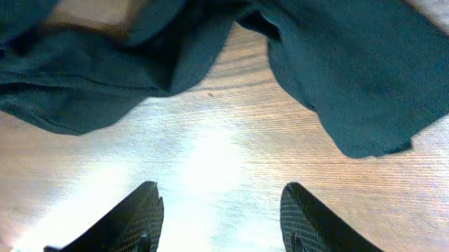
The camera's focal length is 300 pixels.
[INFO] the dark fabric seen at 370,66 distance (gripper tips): 4.7 in
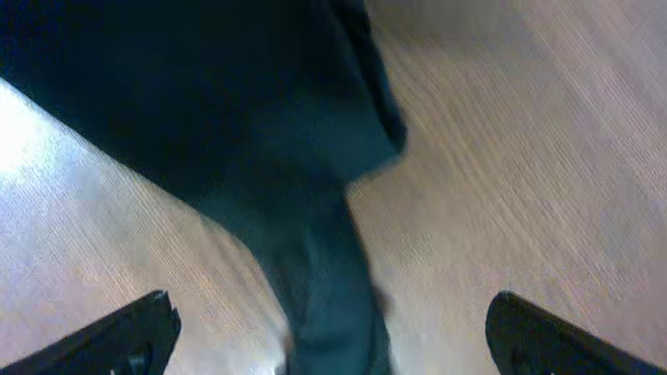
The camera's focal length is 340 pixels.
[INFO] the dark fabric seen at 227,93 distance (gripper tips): 6.7 in
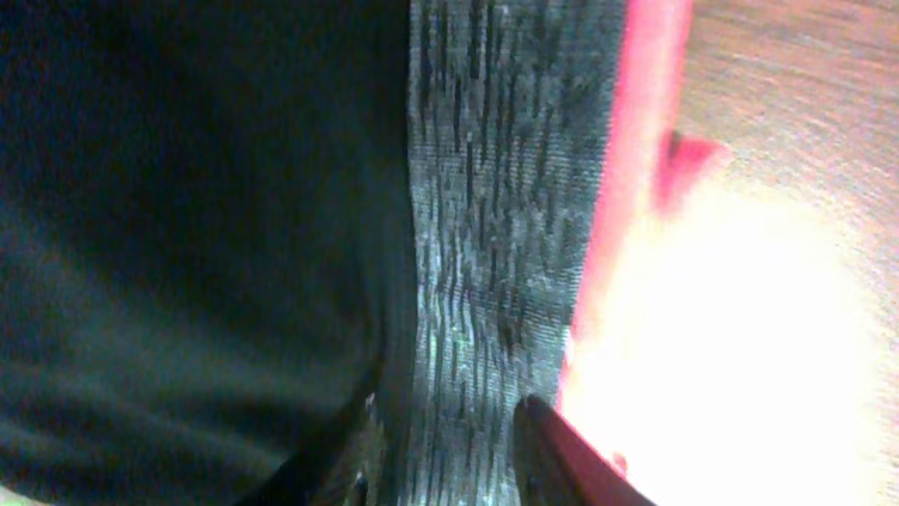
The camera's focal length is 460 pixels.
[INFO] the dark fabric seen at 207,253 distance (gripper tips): 3.3 in
